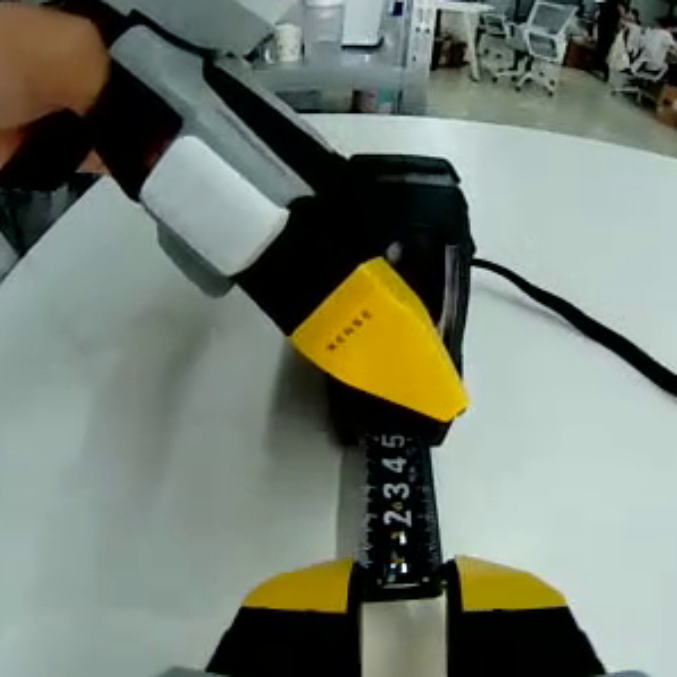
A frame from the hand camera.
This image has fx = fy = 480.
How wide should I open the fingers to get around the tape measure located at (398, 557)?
2.1 cm
